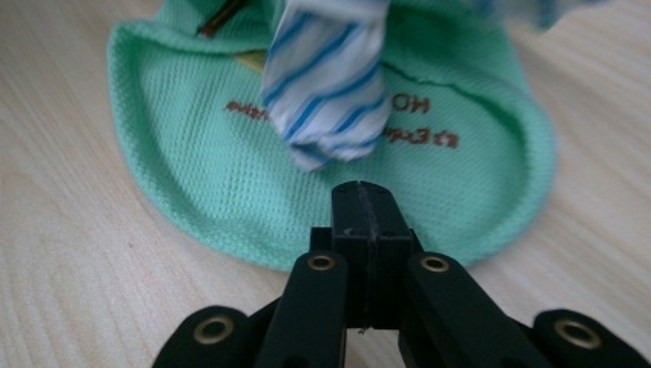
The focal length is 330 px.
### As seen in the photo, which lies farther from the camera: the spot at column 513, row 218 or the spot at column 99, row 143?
The spot at column 99, row 143

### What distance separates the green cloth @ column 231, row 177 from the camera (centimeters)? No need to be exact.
13 centimetres

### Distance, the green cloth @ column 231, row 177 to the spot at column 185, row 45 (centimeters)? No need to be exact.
7 centimetres

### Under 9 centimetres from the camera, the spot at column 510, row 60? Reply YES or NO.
NO

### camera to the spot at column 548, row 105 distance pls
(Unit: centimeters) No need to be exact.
14 centimetres

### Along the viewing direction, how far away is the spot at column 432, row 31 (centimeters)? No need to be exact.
15 centimetres

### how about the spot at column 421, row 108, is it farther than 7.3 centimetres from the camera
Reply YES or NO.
YES

